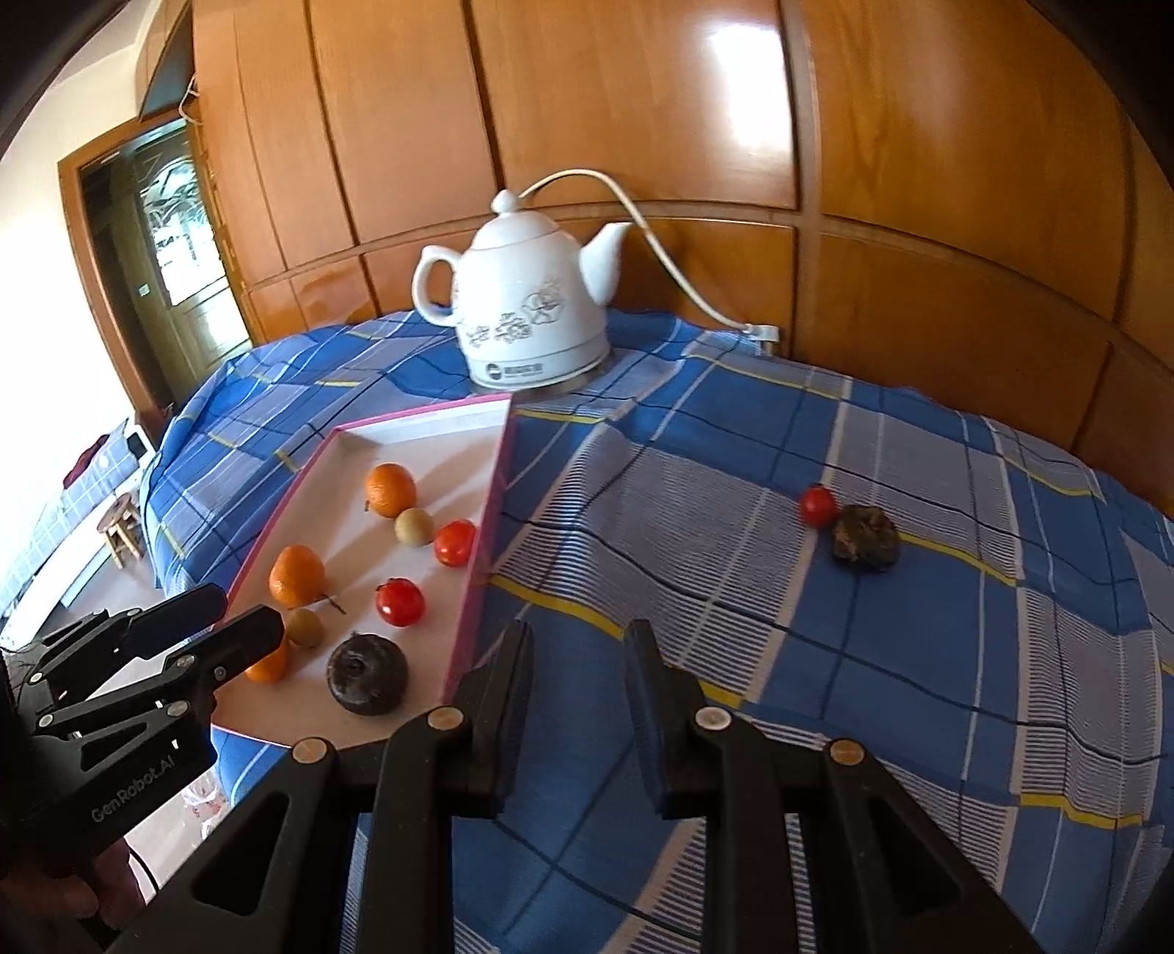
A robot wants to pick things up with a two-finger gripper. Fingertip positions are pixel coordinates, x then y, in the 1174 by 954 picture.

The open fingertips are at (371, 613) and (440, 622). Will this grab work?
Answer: Yes

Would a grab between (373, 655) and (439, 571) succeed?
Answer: No

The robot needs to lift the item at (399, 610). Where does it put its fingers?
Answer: [[360, 608], [459, 614]]

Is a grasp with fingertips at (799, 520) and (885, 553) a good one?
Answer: No

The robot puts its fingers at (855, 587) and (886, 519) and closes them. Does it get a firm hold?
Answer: Yes

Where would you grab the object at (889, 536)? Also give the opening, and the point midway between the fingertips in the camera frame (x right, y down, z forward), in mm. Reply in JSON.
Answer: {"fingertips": [[790, 502], [900, 572]], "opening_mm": 87, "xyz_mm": [167, 14, 247]}

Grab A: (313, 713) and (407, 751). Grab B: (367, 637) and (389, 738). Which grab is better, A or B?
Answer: B

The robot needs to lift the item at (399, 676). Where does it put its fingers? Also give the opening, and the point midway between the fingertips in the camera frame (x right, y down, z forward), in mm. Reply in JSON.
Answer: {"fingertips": [[338, 727], [416, 641]], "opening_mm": 67, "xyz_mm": [-107, 92, 212]}

